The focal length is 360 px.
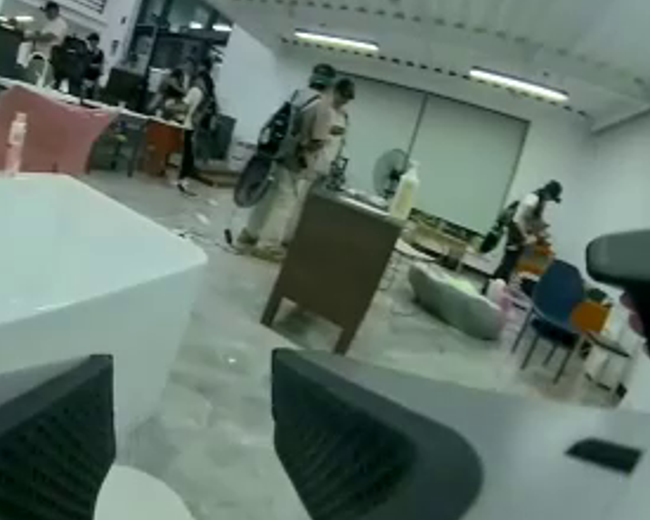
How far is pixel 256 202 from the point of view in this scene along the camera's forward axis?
2695mm

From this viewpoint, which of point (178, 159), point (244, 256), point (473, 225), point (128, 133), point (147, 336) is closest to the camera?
point (147, 336)

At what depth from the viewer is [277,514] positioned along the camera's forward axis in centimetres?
93.4

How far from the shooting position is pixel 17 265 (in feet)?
1.60

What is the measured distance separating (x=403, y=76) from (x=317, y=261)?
160.63 inches

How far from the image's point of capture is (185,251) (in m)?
0.91

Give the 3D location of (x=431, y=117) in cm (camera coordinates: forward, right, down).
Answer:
(498.2, 158.4, -193.8)

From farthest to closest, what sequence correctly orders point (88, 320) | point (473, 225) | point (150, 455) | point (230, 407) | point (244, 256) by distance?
1. point (473, 225)
2. point (244, 256)
3. point (230, 407)
4. point (150, 455)
5. point (88, 320)

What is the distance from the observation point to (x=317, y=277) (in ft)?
5.87

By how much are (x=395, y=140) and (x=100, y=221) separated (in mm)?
4843

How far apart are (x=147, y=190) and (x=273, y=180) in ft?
5.45

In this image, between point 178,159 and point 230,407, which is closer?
point 230,407

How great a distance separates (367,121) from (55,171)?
14.946 feet

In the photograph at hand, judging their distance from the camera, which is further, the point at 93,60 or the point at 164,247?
the point at 93,60

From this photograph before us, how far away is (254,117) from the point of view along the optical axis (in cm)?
490.3

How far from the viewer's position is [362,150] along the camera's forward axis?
5205mm

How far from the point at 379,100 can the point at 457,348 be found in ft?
11.96

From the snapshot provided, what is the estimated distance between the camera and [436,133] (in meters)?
5.04

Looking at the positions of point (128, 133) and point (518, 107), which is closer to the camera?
point (128, 133)

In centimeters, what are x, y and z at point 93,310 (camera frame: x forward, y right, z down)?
(54.7, -39.6, 10.7)

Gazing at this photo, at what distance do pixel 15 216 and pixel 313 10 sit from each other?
15.837 ft

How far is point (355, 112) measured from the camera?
5051 mm

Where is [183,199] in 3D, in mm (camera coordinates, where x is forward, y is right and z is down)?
(3665, -1528, -642)
